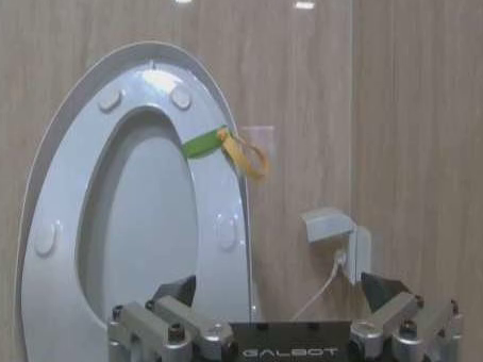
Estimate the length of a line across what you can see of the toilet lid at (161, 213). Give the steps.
Actual size ≈ 36.6 cm
Edge pixels: (21, 219), (245, 210)
Size in the image = √((245 − 21)² + (219 − 210)²) = 224 px
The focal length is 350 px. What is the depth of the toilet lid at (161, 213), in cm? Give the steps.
Depth = focal length × actual size / size in the image = 350 × 36.6 / 224 = 57.2 cm
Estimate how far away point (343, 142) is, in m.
0.961
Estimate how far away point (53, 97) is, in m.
0.890
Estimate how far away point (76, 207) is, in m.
0.574
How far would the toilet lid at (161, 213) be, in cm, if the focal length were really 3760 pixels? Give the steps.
Depth = focal length × actual size / size in the image = 3760 × 36.6 / 224 = 614.4 cm
